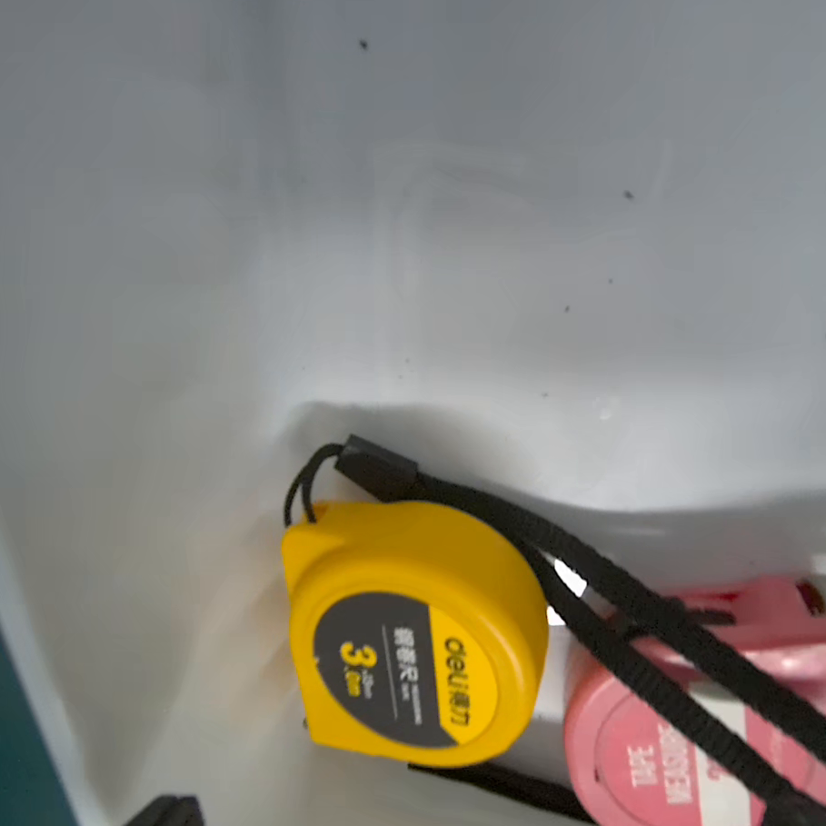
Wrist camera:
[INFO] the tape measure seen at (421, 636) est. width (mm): 53
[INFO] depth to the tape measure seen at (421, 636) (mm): 118
